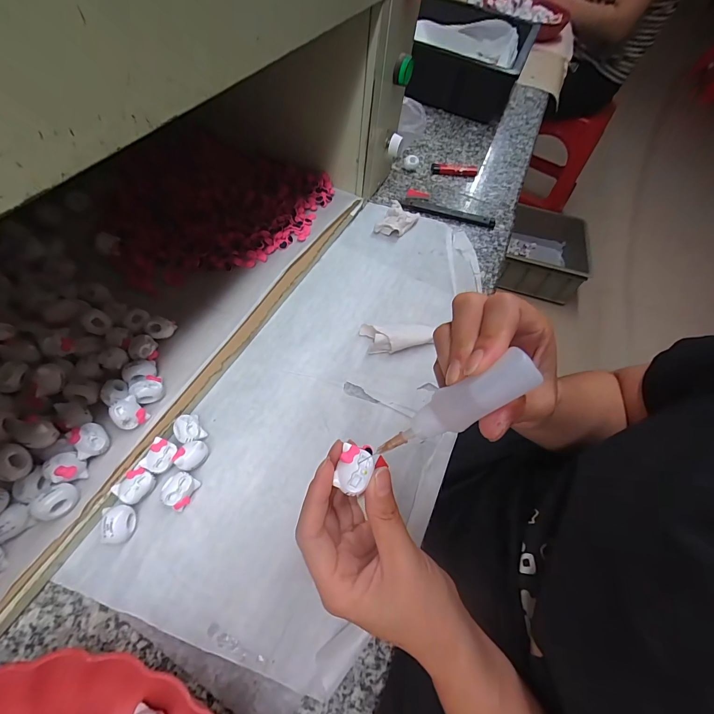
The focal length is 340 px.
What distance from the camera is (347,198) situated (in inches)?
18.84

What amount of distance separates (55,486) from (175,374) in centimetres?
11.6

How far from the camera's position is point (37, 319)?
0.981 feet

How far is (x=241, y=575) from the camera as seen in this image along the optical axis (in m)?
0.25

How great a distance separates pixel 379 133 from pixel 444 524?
502mm

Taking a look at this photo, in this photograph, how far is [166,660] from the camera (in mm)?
228

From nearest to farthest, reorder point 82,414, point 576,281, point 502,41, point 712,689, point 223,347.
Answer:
point 712,689, point 82,414, point 223,347, point 502,41, point 576,281

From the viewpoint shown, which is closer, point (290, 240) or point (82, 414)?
point (82, 414)

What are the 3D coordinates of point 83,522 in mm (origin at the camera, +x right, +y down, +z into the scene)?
(-204, 123, 253)

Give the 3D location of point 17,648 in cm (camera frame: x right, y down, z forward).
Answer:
(-22.6, 19.5, 22.6)

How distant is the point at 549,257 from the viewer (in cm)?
211.9

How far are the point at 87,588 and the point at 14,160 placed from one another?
0.27 meters

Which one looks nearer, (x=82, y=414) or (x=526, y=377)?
(x=526, y=377)

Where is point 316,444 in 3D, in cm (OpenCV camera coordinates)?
(-3.7, 7.9, 30.7)

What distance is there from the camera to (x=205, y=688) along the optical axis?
222 mm

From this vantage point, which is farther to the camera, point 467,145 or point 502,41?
point 502,41

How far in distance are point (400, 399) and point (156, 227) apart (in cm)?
34.4

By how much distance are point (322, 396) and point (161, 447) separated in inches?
5.58

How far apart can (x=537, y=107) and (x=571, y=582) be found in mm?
1143

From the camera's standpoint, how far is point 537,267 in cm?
165.6

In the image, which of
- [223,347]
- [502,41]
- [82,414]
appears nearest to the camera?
[82,414]

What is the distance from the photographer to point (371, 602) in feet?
0.58

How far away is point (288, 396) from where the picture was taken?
0.33 metres
